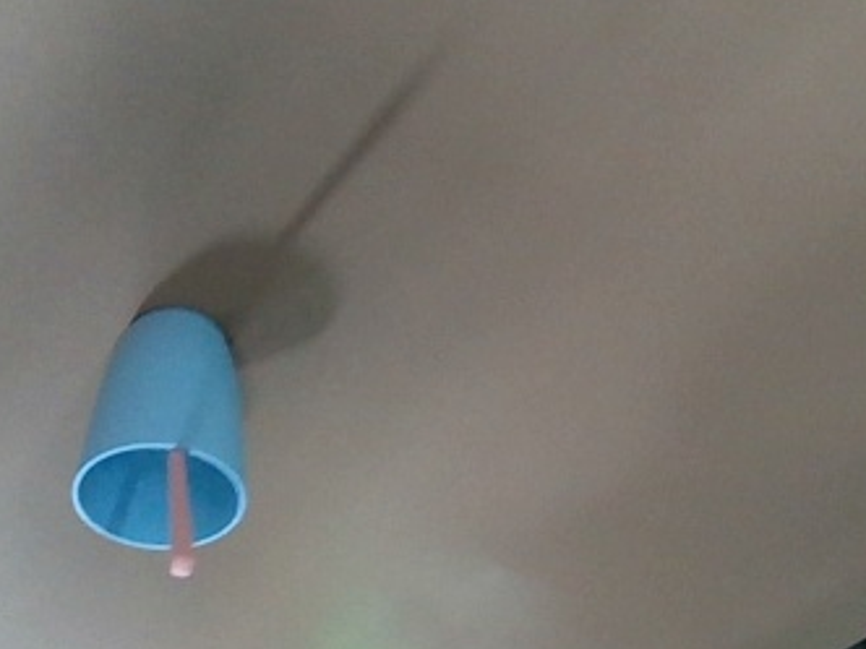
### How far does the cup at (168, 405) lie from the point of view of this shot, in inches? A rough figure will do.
18 in

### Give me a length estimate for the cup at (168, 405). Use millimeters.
119 mm

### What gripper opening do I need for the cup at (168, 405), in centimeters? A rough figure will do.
7 cm

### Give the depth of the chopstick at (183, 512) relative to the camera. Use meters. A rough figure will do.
0.43 m

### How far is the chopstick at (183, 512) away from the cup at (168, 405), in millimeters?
50 mm

